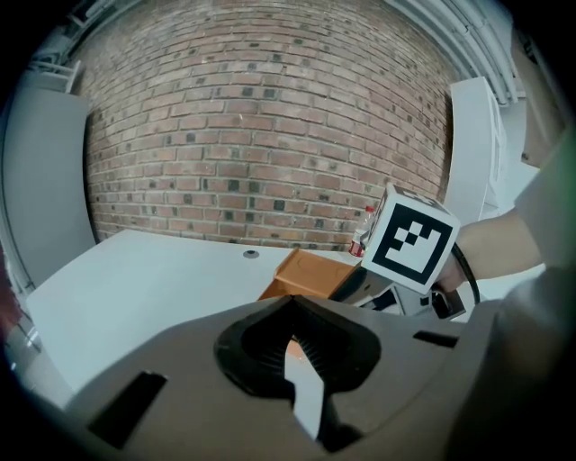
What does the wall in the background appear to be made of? The wall appears to be made of brick.
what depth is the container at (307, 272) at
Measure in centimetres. 32.1cm.
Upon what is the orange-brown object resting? On the white table.
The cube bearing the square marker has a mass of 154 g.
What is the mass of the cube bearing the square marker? 154 g
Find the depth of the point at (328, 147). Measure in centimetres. 46.1cm from the camera.
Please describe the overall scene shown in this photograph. The photograph is a wide-angle view over a white table standing before a brick wall, with a gripper in the foreground. An orange-brown open box rests on the table, and a bottle stands further back. On the right, a person's arm is visible beside a white cube bearing a black-and-white square marker.
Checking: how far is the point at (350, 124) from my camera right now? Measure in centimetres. 43.1cm from the camera.
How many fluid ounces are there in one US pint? 16 fluid ounces
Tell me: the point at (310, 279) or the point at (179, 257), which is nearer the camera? Should be the point at (310, 279).
